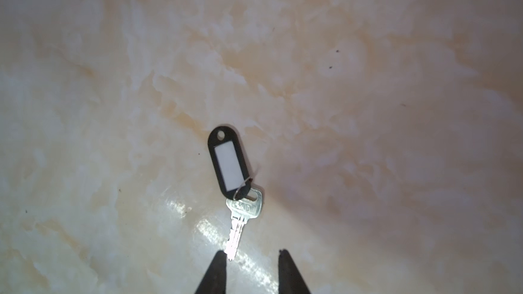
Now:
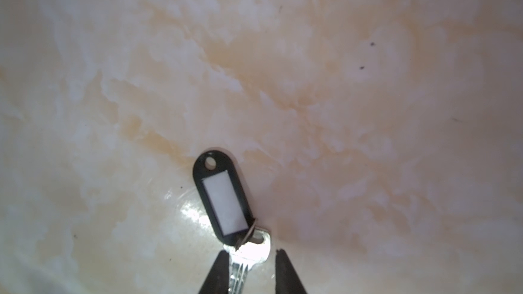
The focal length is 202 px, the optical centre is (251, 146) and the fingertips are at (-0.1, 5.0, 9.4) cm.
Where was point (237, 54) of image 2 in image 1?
[243, 59]
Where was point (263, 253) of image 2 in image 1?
[256, 207]
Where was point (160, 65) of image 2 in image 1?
[192, 67]
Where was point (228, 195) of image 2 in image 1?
[232, 160]
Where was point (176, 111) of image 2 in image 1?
[200, 98]
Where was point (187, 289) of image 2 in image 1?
[195, 238]
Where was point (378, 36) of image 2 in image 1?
[342, 45]
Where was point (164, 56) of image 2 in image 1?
[195, 61]
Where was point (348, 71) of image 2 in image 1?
[321, 70]
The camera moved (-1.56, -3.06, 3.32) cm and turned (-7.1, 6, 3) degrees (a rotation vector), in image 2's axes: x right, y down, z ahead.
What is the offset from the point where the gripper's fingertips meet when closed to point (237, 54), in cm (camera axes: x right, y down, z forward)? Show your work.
Match in image 1: (243, 59)
Lens distortion: small, but non-square pixels can throw off triangulation
Depth by eye ≈ 9.2 cm
Right of the camera ≈ -0.6 cm
Down from the camera ≈ -4.0 cm
Offset = (right, down, depth) - fingertips = (-0.6, -4.0, 9.2) - (-0.1, 5.0, 9.4) = (-0.5, -9.0, -0.2) cm
Would the fingertips close on that exact spot? no
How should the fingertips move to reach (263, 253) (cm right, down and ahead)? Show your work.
Match in image 1: (256, 207)
Lens distortion: small
With the camera's turn undone = (256, 207) rotated by (7.1, -6, -3) degrees = (237, 181)
Parallax in y = 181 - 253 = -72 px
Pixels from centre = 181 - 146 = 35 px
Depth = (focal length × move down - pixels from centre × move ahead) / parallax = (202 × (-3.06) - 35 × 3.32) / (-72) = (-618.12 - 116.2) / (-72) = -734.32 / (-72) = 10.2 cm
Right of the camera ≈ 0.6 cm
Down from the camera ≈ 5.0 cm
Offset = (right, down, depth) - fingertips = (0.6, 5.0, 10.2) - (-0.1, 5.0, 9.4) = (0.7, 0.0, 0.8) cm
Would the fingertips close on that exact spot? maybe
